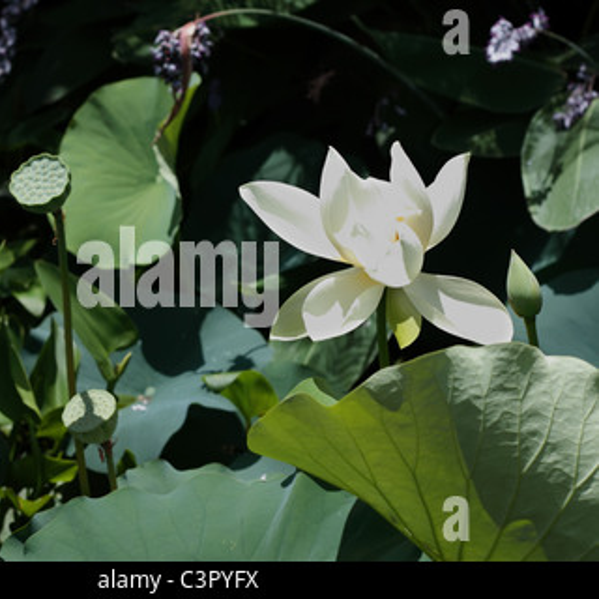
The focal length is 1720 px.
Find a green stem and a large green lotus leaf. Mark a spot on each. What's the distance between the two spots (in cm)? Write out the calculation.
Green stem: at (68, 345), depth ≈ 157.5 cm
Large green lotus leaf: at (193, 521), depth ≈ 146.8 cm
Difference across the image ≈ 18.7 cm
Depth difference = 157.5 − 146.8 = 10.7 cm
Distance = √(difference across the image² + depth difference²) = √(18.7² + 10.7²) = 21.5 cm
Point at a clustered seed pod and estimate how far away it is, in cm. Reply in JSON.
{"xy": [42, 184], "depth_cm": 148.5}
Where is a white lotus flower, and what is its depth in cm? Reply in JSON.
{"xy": [377, 253], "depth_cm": 139.7}
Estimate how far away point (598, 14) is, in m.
2.155
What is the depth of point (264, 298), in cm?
198.3
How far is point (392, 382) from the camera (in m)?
1.359
